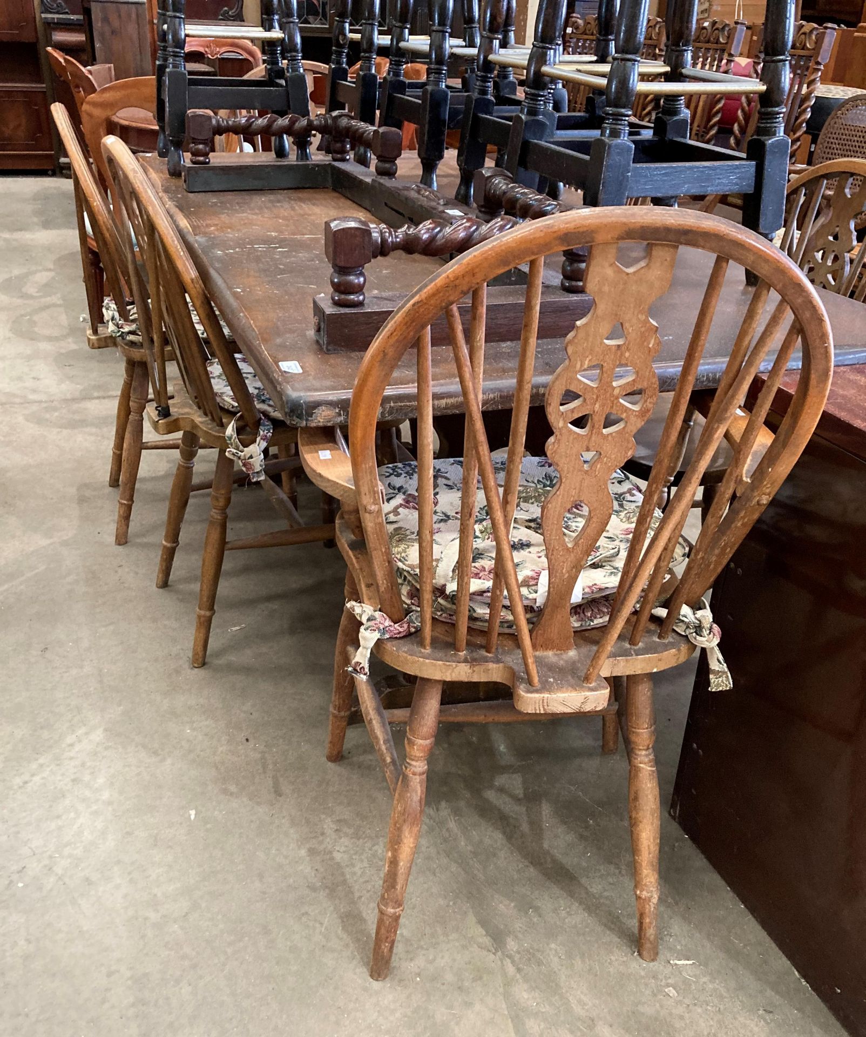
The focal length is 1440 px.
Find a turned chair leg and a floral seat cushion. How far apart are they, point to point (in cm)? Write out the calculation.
Turned chair leg: at (406, 820), depth ≈ 175.3 cm
Floral seat cushion: at (522, 540), depth ≈ 178.7 cm
Offset in the image plane ≈ 36.8 cm
Depth offset = 178.7 - 175.3 = 3.4 cm
Straight-line distance = √(offset in the image plane² + depth offset²) = √(36.8² + 3.4²) = 37.0 cm
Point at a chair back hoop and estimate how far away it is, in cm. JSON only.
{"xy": [599, 414], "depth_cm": 145.9}
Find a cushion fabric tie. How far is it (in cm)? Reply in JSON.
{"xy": [703, 640], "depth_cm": 168.7}
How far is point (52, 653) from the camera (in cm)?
236.4
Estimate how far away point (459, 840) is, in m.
2.018
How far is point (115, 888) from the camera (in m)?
1.909
